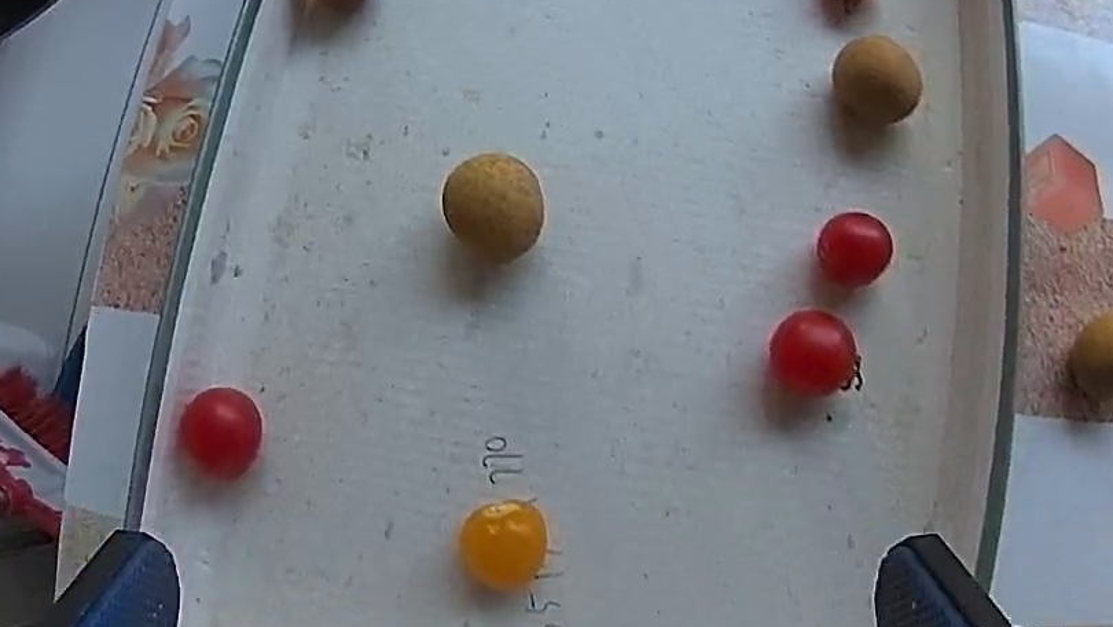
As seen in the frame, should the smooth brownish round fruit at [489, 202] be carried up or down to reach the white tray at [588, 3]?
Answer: Up
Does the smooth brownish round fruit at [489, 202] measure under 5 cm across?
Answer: Yep
